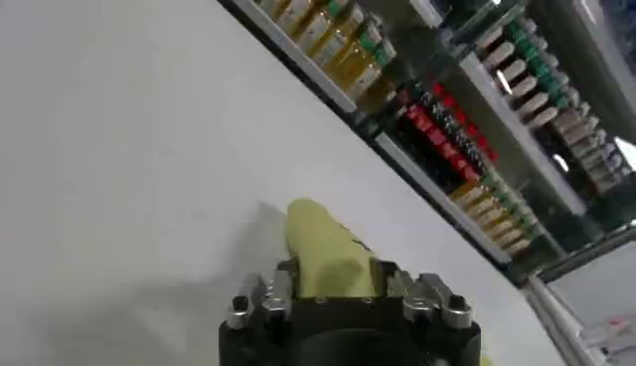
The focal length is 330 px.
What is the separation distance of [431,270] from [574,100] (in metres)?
1.077

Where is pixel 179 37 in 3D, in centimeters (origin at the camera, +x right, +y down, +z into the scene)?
(-14.2, -15.2, 33.0)

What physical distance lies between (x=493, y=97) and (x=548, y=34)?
1.164 ft

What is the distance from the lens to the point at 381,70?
1059 mm

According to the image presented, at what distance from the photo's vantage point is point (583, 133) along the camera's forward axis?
46.33 inches

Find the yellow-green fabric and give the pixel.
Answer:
[322, 245]

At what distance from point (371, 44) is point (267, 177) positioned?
87.3 centimetres

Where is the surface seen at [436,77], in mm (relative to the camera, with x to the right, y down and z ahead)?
(342, -320, 950)

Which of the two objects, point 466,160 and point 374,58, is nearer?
point 374,58

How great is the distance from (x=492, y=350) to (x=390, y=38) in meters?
1.079

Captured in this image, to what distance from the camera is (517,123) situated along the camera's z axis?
3.723 feet

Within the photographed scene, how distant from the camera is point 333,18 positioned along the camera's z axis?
3.200 ft

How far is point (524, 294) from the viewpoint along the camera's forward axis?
1.292 meters

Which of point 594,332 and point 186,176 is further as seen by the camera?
point 594,332

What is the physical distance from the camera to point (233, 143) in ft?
0.928

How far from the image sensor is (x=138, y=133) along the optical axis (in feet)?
0.685

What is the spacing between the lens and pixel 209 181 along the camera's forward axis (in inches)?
9.07

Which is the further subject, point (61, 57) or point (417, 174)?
point (417, 174)
